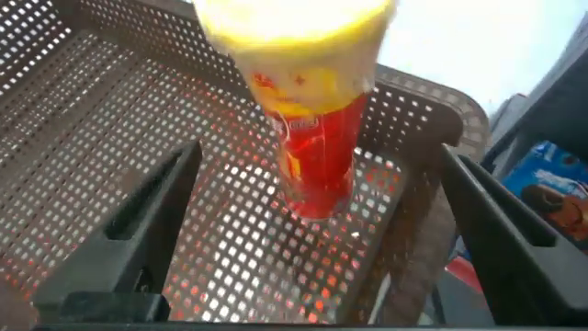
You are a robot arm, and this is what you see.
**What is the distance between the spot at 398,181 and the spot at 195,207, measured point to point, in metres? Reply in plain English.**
0.202 m

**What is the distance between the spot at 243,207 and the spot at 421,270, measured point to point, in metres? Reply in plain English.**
0.174 m

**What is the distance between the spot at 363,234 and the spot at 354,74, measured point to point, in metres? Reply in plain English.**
0.198 m

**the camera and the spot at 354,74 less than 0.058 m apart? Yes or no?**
No

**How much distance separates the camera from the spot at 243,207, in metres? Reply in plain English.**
0.296 m from the camera.

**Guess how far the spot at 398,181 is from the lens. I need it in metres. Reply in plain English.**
It's roughly 0.289 m from the lens.

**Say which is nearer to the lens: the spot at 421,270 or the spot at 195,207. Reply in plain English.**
The spot at 421,270 is nearer the lens.

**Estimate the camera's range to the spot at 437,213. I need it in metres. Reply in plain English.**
It's roughly 0.191 m from the lens.

